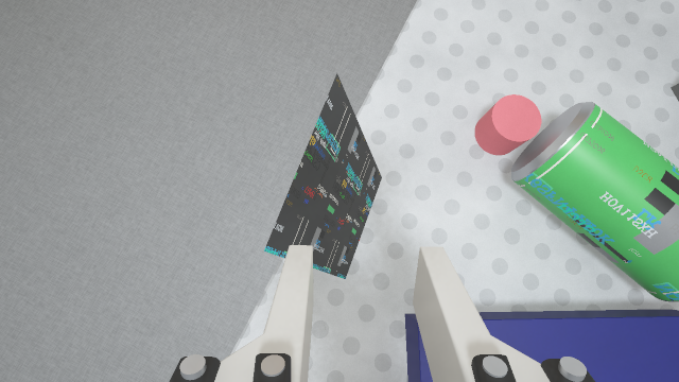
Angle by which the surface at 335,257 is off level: 73°
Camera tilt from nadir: 12°
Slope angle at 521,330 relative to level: 0°
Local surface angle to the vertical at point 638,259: 19°
